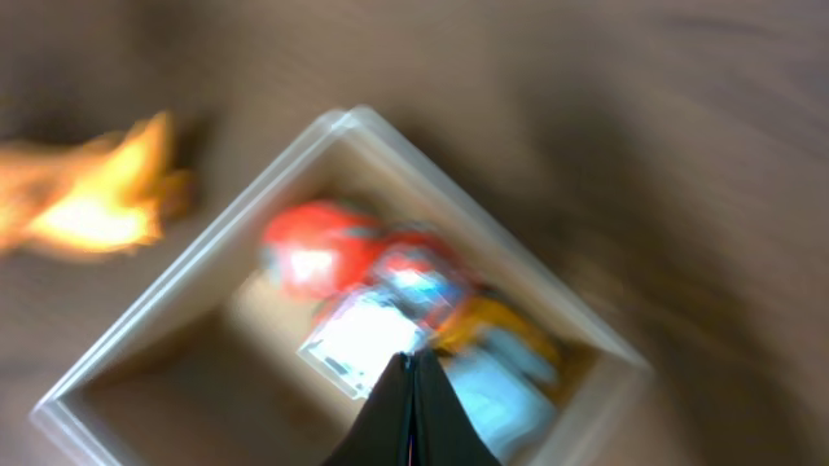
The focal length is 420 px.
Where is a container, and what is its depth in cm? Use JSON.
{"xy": [191, 390], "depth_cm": 27.0}
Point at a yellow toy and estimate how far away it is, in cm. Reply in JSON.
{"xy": [91, 194], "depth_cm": 22.6}
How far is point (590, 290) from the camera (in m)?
0.306
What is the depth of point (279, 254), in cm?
21.5
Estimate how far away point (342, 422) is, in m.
0.276
